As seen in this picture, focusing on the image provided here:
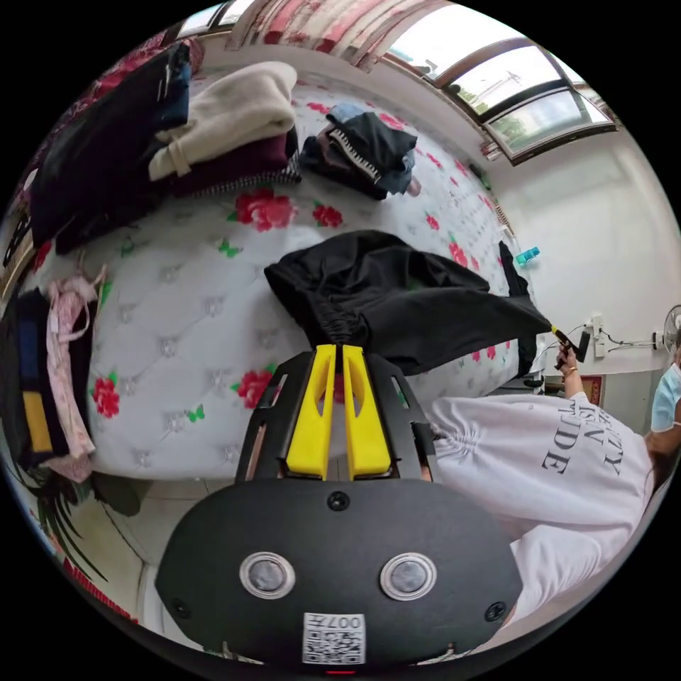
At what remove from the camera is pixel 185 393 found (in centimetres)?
32.4

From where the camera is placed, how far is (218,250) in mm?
379

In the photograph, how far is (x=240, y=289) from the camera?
1.303 ft

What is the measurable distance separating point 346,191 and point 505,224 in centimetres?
205.2

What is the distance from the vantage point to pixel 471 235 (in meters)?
0.965

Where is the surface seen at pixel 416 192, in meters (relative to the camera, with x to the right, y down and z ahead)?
(0.249, -0.517, 0.534)

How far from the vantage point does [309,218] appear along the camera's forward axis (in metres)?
0.492

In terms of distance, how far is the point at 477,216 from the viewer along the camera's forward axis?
1.115 m

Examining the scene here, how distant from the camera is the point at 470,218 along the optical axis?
103.0 centimetres

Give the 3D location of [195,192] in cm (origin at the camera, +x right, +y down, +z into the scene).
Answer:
(-37.5, -38.5, 32.8)

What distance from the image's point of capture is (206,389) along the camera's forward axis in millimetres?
346

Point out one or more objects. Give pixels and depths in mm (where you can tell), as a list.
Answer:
- flowery bed [177, 333]: 328 mm
- black pants [397, 298]

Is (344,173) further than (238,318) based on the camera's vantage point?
Yes

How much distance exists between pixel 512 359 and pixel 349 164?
141.0 centimetres

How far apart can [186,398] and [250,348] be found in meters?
0.175

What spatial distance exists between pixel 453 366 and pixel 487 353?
34.7 cm

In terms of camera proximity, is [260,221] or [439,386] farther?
[439,386]

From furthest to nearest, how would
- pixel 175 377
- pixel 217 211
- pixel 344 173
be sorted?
pixel 344 173
pixel 217 211
pixel 175 377
